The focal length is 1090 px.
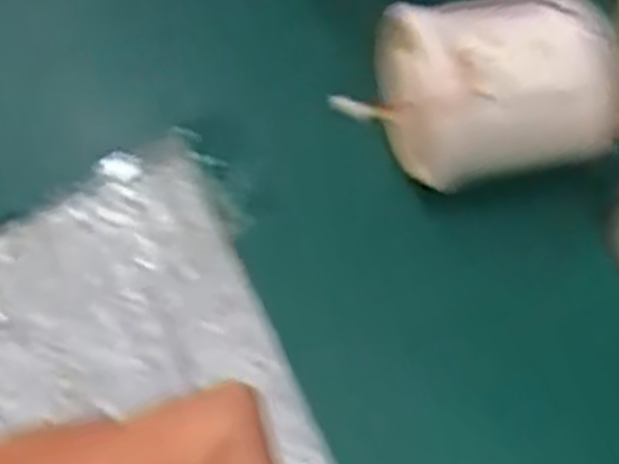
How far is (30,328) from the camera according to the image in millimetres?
349

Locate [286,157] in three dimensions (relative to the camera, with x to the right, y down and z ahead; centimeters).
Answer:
(-0.8, -2.5, 36.5)

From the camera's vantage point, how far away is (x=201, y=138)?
0.376 m

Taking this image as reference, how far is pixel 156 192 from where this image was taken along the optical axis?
0.364 m

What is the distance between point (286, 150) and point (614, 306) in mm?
121

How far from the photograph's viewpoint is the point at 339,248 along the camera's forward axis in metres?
0.367

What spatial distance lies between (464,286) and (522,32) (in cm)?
9.0

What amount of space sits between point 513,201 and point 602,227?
3.0 centimetres

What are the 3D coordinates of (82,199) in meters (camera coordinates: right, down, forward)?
(-0.075, -0.011, 0.359)

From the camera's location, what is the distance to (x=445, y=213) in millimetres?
365

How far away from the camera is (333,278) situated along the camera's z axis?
369mm

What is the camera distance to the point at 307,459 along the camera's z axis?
339mm

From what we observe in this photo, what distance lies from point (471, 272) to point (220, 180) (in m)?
0.091

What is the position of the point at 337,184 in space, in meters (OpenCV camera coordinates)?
(0.009, -0.016, 0.363)

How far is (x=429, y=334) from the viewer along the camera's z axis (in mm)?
375

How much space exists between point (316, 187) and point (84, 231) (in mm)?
78

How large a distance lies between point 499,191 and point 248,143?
0.086 m

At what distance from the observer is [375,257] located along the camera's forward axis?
0.368 meters
